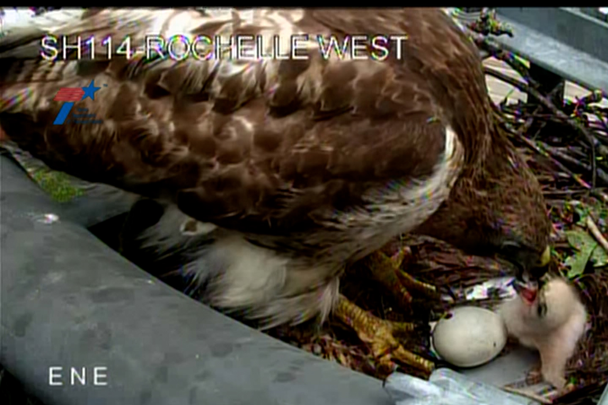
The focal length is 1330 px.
Input: Tell me which of the nest at (589,213) and the spot at (120,139) sits nearer to the lens.
(a) the spot at (120,139) (b) the nest at (589,213)
Output: (a)
Input: Camera-to-white egg at (469,336) range?
(a) 57.7 cm (b) 34.7 cm (c) 96.0 cm (d) 20.8 cm
Output: (c)
Input: Need depth of the spot at (421,345) from the camera.
(a) 102.4 cm (b) 53.0 cm
Output: (a)
Input: I'd like the distance from the camera to the spot at (161,81).
(a) 134.8 cm (b) 212.1 cm (c) 85.7 cm (d) 54.5 cm
Output: (c)
Input: The white egg at (469,336) from the nest at (589,213), distance?
(a) 19.3 cm (b) 45.8 cm (c) 29.7 cm
Output: (a)
Input: What's the depth to the spot at (0,149)?
(a) 48.6 cm (b) 84.9 cm
Output: (b)
